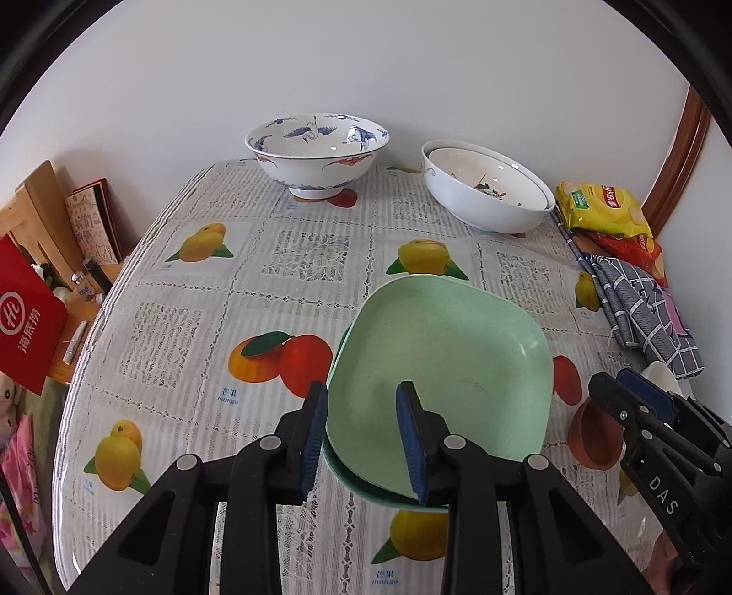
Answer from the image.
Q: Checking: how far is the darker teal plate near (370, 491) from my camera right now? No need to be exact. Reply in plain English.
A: In camera coordinates, the darker teal plate near (370, 491) has a depth of 13 cm.
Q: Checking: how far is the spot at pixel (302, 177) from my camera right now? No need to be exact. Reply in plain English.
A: In camera coordinates, the spot at pixel (302, 177) has a depth of 28 cm.
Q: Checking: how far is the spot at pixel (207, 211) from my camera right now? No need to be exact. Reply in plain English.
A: In camera coordinates, the spot at pixel (207, 211) has a depth of 32 cm.
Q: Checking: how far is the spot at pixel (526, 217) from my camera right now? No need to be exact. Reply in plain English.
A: In camera coordinates, the spot at pixel (526, 217) has a depth of 27 cm.
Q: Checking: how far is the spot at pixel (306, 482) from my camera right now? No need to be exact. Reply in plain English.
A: In camera coordinates, the spot at pixel (306, 482) has a depth of 7 cm.
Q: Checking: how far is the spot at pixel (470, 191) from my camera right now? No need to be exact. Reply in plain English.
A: In camera coordinates, the spot at pixel (470, 191) has a depth of 27 cm.
